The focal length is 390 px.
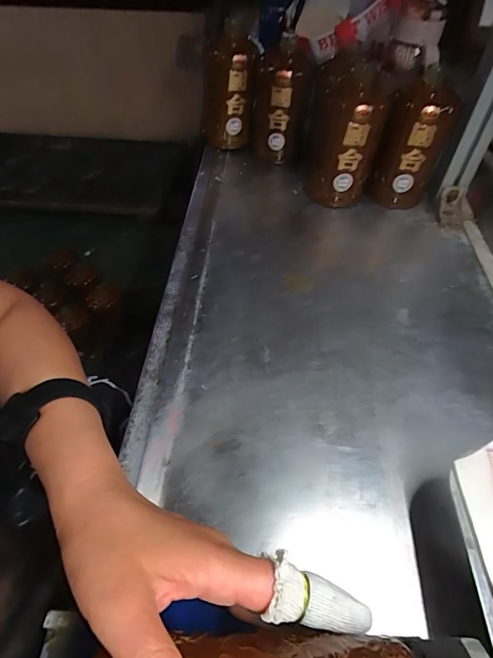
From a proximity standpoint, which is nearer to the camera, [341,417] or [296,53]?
[341,417]

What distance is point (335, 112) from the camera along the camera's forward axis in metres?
0.549

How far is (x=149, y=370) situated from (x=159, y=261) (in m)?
1.279

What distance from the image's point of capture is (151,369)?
39.9 centimetres

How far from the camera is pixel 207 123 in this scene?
67.0cm

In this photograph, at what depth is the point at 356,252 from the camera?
1.764 ft

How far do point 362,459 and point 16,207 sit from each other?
1.851 metres

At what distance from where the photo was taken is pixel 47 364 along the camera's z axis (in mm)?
304

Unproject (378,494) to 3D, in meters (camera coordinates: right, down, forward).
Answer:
(0.115, 0.144, 0.338)

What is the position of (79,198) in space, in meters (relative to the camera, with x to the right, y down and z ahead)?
(-0.743, -0.577, 1.708)

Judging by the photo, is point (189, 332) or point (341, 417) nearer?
point (341, 417)

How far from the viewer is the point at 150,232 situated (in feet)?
5.206

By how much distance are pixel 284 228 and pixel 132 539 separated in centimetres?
46.1

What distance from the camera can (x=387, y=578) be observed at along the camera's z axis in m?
0.299

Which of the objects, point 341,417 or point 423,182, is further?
point 423,182

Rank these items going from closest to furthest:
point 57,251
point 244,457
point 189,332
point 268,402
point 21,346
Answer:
point 21,346, point 244,457, point 268,402, point 189,332, point 57,251

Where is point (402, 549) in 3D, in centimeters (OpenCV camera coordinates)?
(12.5, 17.8, 31.3)

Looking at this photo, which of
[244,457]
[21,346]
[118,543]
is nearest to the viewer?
[118,543]

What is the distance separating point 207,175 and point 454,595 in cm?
61.4

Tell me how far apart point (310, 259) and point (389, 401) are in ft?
0.712

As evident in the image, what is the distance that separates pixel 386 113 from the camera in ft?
1.687

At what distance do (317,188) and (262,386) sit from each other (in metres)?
0.357

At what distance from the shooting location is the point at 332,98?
0.542 meters
